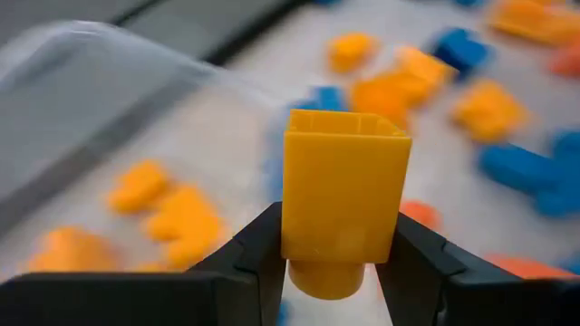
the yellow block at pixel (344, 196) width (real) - 3 cm
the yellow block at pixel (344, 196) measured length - 6 cm
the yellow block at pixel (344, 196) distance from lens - 8 cm
